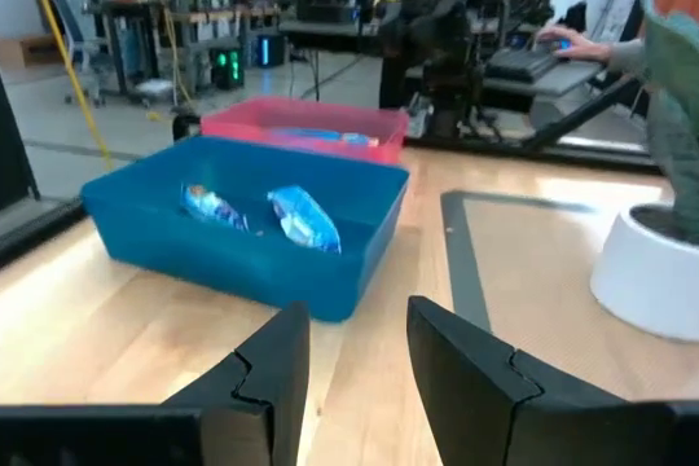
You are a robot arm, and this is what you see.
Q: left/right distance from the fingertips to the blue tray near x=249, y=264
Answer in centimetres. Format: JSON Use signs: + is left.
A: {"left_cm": 6.0}
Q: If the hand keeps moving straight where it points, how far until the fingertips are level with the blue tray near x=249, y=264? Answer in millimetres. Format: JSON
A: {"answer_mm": 185}
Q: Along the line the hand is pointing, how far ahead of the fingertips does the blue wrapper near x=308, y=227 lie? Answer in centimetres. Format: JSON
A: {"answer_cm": 28.0}
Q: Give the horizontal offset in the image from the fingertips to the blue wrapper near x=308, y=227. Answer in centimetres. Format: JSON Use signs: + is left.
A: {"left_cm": 1.9}
